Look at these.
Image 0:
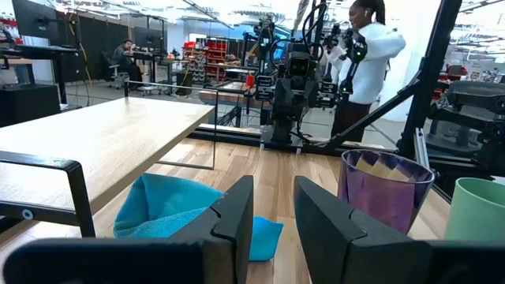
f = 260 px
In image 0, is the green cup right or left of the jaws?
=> right
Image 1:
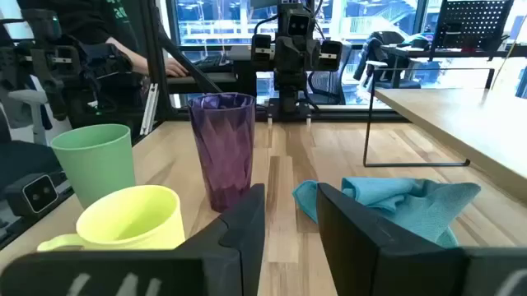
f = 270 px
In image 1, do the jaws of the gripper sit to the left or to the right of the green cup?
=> right
